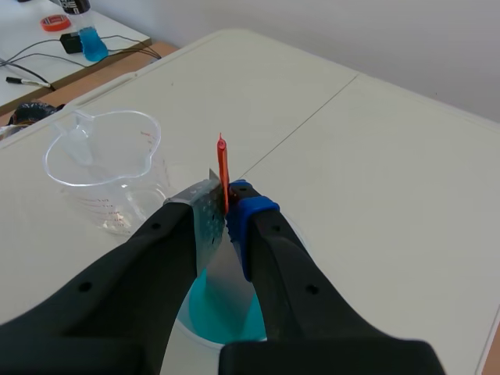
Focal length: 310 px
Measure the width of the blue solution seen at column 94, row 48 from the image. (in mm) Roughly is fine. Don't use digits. Fifty-seven millimetres
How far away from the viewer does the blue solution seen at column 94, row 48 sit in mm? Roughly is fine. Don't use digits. Eight hundred ninety-five millimetres
